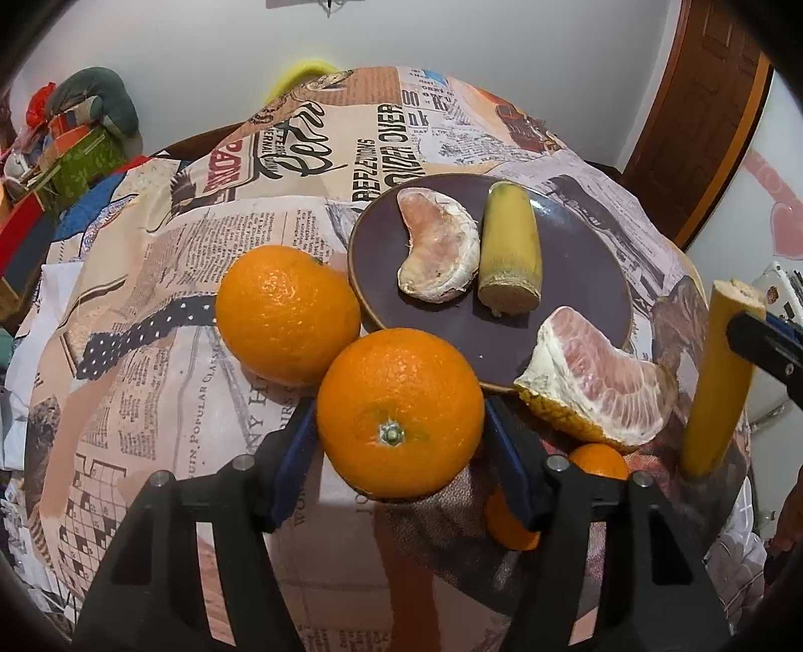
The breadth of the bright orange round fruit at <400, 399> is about 57 millimetres.
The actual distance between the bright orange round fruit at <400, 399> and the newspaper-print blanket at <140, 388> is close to 142 millimetres.
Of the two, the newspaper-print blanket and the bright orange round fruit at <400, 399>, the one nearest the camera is the bright orange round fruit.
